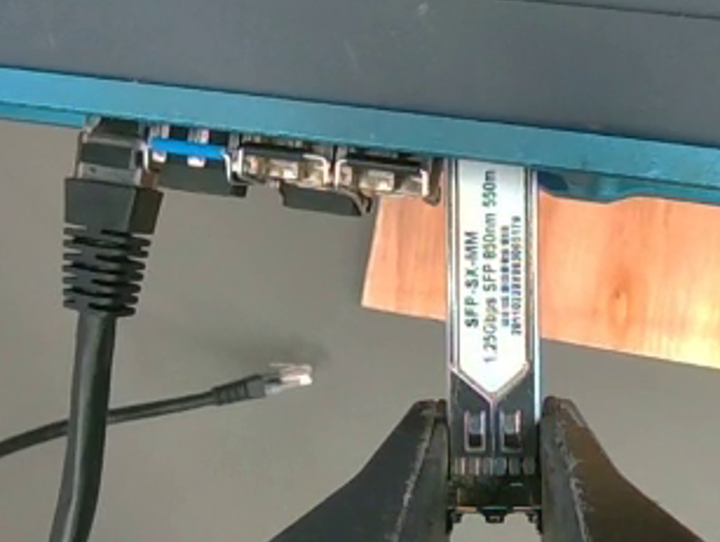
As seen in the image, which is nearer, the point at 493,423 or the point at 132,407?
the point at 493,423

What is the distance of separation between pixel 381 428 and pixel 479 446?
0.959ft

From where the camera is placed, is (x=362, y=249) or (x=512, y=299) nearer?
(x=512, y=299)

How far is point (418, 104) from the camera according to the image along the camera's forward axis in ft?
0.390

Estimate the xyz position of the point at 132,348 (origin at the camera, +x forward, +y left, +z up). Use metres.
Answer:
(0.454, 0.106, -0.037)

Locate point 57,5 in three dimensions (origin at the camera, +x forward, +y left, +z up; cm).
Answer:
(13.3, 4.1, 3.6)

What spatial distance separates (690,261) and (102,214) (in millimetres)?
293

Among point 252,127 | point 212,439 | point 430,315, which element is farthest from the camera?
point 212,439

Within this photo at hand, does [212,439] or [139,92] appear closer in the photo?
[139,92]

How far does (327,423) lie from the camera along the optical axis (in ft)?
1.402

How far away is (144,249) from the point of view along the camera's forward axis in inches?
6.35

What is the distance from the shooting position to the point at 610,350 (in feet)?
1.298

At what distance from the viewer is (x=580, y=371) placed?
40.0 centimetres

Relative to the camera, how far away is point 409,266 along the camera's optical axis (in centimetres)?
41.5

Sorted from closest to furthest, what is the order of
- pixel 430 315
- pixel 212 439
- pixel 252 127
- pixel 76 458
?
1. pixel 252 127
2. pixel 76 458
3. pixel 430 315
4. pixel 212 439

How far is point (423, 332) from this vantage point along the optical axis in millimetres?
419

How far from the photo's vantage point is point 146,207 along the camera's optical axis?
0.521 ft

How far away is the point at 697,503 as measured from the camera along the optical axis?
0.384m

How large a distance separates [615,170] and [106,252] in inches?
3.37

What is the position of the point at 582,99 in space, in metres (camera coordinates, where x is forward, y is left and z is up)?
(0.113, -0.028, 0.021)

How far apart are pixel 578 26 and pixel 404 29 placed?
0.022 meters

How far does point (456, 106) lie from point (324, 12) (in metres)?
0.022

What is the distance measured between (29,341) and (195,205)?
0.106 metres
